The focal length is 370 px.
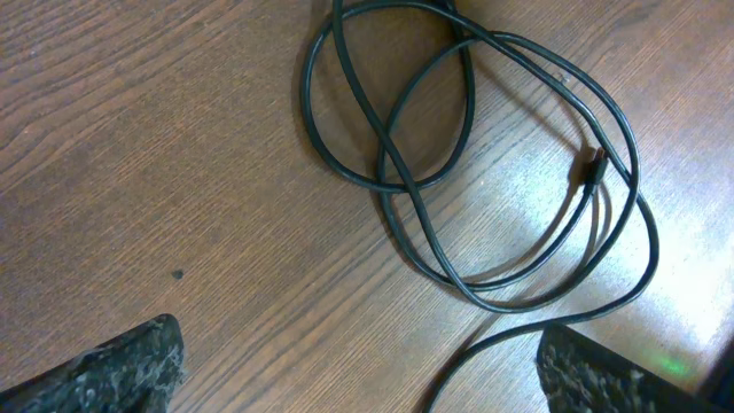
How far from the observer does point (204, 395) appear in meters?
0.202

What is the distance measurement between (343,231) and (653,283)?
0.917 ft

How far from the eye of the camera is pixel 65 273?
0.586 feet

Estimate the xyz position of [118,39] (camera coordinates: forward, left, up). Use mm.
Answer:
(181, 123, 82)

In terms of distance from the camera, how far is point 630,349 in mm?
310

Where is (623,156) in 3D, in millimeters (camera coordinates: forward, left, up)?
(296, -205, 41)

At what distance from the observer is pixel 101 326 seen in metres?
0.184

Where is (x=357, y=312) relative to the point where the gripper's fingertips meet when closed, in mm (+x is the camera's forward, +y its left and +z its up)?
(133, 5, -31)

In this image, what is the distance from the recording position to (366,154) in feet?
0.740

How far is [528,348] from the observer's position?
0.897 ft

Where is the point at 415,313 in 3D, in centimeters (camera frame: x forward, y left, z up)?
(24.2, -3.1, -6.9)

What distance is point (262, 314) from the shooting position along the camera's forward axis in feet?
0.688

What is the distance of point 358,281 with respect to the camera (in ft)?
0.746

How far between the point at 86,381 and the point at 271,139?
0.525ft

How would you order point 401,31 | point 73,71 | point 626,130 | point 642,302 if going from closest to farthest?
1. point 73,71
2. point 401,31
3. point 626,130
4. point 642,302

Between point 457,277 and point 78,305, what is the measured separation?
20.3 cm

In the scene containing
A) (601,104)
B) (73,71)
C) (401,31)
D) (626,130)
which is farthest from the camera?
(601,104)

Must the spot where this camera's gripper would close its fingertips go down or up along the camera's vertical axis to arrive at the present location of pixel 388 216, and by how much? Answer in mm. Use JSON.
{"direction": "up", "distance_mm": 28}

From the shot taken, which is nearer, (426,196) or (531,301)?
(426,196)

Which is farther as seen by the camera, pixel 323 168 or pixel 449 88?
pixel 449 88

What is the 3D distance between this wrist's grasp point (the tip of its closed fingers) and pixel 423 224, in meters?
0.132

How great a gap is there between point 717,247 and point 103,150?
0.486 m

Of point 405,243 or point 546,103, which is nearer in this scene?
point 405,243

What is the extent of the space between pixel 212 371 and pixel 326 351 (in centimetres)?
6.3

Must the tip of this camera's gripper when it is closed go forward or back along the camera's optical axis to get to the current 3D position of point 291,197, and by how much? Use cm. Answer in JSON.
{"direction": "forward", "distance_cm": 11.7}

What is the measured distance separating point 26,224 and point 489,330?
0.273 meters

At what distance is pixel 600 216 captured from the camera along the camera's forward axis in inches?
11.50
